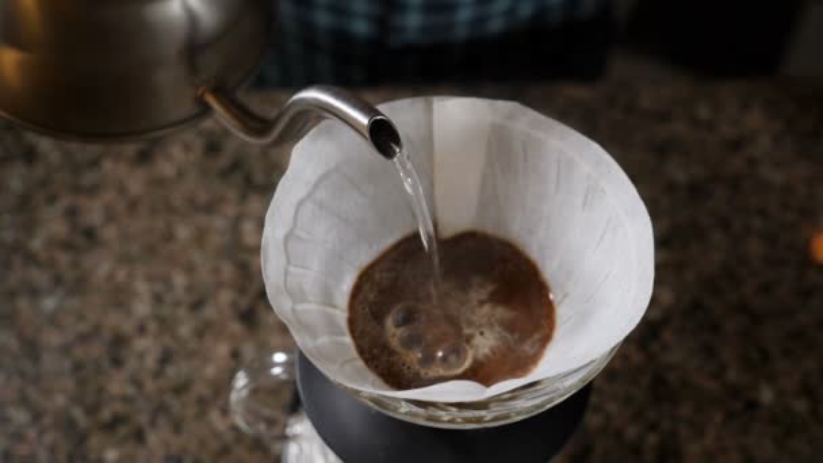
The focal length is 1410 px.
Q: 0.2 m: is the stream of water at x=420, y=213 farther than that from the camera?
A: yep
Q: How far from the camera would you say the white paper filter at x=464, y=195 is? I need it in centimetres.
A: 47.6
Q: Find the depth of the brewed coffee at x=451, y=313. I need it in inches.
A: 18.1
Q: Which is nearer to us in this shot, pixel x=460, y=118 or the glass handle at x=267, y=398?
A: pixel x=460, y=118
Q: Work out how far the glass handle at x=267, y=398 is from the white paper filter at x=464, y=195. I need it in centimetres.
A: 13.7
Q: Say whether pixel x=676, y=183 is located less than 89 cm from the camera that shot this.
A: yep
